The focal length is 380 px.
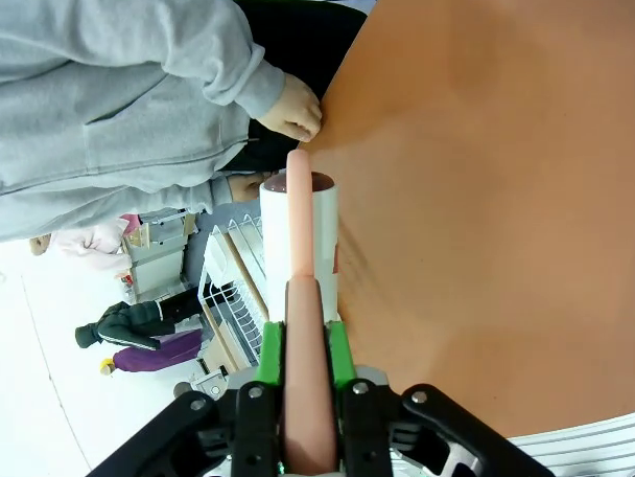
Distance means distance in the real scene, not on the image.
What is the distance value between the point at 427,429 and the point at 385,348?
55.6 centimetres

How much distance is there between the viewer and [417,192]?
481 mm

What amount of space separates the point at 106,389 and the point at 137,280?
1.526 metres

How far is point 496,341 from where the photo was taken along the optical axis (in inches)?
17.09

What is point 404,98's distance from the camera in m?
0.449

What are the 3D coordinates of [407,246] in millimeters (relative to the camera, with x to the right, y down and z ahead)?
(127, 11, 523)

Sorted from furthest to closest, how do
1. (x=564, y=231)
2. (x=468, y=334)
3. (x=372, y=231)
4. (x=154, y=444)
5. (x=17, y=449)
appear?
(x=17, y=449) → (x=372, y=231) → (x=468, y=334) → (x=564, y=231) → (x=154, y=444)

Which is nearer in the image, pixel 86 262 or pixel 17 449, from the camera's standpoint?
pixel 86 262

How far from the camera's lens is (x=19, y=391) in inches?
137.60

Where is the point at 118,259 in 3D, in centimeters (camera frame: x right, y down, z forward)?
(-139.7, 14.3, 241.4)

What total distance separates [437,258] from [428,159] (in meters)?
0.131

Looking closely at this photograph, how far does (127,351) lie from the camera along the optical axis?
3.831m

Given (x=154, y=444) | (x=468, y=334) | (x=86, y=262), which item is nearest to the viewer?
(x=154, y=444)

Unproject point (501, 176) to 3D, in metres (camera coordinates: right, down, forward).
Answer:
(0.199, -0.068, 0.374)

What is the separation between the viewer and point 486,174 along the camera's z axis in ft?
1.276

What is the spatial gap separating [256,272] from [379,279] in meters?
0.236

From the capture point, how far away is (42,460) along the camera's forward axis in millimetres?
3282

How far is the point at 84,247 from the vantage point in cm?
219.5

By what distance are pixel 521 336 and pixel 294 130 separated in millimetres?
429

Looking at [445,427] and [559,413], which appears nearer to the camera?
[445,427]

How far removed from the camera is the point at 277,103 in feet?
1.645

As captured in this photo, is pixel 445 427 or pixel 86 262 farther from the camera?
pixel 86 262

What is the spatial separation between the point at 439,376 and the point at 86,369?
4.982 meters
